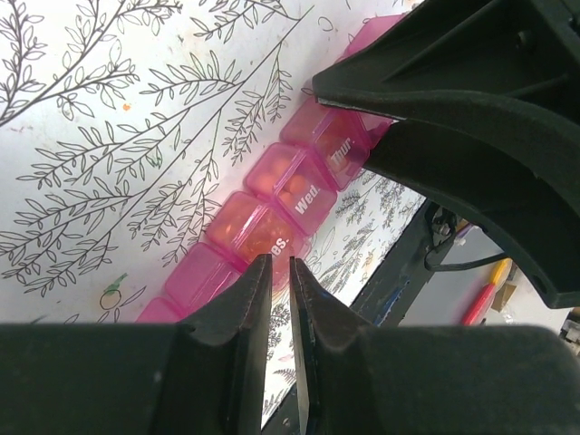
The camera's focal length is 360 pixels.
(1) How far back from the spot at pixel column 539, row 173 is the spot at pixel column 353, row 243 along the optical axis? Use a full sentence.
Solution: The depth offset of the spot at pixel column 353, row 243 relative to the spot at pixel column 539, row 173 is 159 millimeters.
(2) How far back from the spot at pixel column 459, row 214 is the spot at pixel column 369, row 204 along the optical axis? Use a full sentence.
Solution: The depth offset of the spot at pixel column 369, row 204 relative to the spot at pixel column 459, row 214 is 91 millimeters.
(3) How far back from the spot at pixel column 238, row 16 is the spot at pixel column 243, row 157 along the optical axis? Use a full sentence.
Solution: The depth offset of the spot at pixel column 243, row 157 relative to the spot at pixel column 238, row 16 is 25 millimeters.
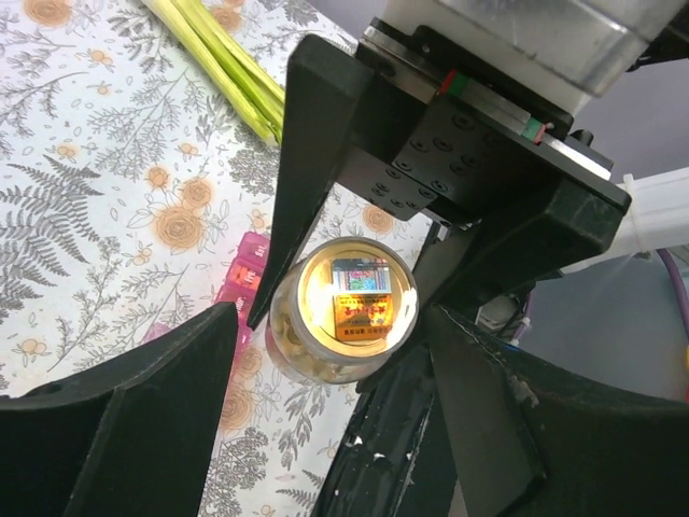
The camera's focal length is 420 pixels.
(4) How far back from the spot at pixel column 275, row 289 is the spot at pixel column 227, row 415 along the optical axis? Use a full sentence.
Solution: The depth offset of the spot at pixel column 227, row 415 relative to the spot at pixel column 275, row 289 is 195 millimeters.
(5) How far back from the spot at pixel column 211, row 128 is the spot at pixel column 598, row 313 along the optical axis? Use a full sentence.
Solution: The depth offset of the spot at pixel column 598, row 313 relative to the spot at pixel column 211, row 128 is 136 millimeters.
